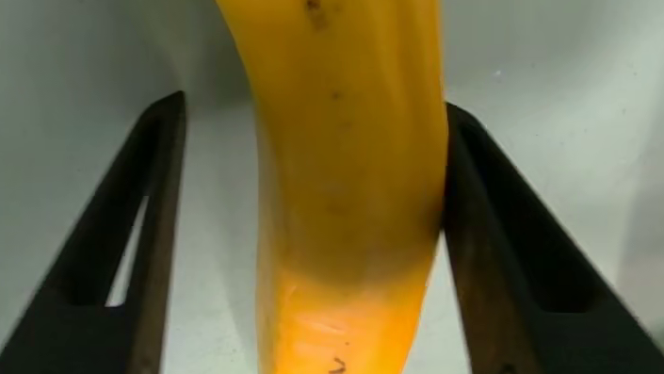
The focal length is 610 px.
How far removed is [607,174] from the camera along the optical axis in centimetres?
16.2

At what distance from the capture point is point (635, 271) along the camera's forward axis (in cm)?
19.0

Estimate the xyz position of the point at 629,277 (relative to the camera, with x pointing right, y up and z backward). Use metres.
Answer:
(0.085, -0.026, -0.191)

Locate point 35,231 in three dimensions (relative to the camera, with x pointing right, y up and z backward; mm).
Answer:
(-64, -10, -126)

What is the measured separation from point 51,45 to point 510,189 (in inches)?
3.31

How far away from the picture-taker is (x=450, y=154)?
0.11 meters

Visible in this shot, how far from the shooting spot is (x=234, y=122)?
0.12 m

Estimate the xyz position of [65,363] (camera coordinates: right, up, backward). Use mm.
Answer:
(-33, -22, -72)

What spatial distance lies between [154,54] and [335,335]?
6.3cm

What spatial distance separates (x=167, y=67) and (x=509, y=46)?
0.07m

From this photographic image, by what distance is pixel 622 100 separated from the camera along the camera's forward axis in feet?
0.49

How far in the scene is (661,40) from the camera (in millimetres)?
142

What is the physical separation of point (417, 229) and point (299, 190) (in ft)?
0.08

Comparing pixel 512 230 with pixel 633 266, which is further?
pixel 633 266

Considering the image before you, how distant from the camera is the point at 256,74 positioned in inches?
3.48

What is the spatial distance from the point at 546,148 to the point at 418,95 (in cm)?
7.3

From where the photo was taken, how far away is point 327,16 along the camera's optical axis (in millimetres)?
80

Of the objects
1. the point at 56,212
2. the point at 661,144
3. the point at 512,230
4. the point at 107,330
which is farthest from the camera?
the point at 661,144

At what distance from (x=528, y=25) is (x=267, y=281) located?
7.4 centimetres

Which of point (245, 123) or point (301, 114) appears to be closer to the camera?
point (301, 114)

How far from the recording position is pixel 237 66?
117 mm

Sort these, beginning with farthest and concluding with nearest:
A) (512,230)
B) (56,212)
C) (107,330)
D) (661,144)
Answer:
(661,144) > (56,212) > (512,230) > (107,330)
